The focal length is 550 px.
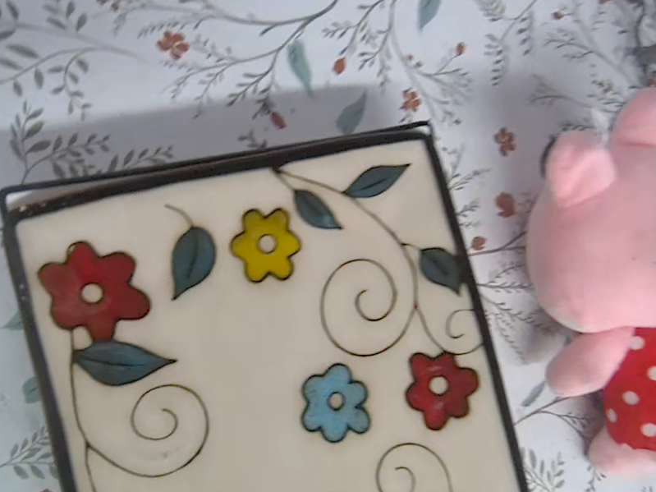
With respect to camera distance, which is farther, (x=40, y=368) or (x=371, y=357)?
(x=371, y=357)

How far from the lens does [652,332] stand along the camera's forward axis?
0.309m

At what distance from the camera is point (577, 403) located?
35.7cm

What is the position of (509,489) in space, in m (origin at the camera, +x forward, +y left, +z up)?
(0.282, -0.096, -0.121)

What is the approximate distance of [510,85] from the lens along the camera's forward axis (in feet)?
1.245

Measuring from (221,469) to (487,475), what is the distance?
139 millimetres

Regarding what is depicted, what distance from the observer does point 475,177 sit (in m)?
0.359

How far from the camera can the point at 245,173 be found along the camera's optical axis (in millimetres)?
266

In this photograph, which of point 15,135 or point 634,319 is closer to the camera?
point 15,135

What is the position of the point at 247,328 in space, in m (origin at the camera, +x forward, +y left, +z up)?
(0.261, 0.039, -0.038)

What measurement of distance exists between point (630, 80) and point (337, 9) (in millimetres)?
230

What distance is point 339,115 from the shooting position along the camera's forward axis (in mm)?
334

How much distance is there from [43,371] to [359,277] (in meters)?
0.149

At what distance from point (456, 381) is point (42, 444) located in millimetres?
206

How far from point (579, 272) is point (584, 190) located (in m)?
0.041

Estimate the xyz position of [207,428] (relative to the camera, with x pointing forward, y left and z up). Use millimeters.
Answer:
(246, 56, -79)

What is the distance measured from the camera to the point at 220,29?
318 millimetres

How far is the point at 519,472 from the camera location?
11.17 inches

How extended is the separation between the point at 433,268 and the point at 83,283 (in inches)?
6.70

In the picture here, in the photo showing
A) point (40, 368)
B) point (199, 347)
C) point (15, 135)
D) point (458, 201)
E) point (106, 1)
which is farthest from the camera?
point (458, 201)

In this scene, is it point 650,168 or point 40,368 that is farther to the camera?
point 650,168

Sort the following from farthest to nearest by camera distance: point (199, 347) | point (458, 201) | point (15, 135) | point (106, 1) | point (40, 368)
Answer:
point (458, 201), point (106, 1), point (15, 135), point (199, 347), point (40, 368)

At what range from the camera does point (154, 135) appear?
296mm
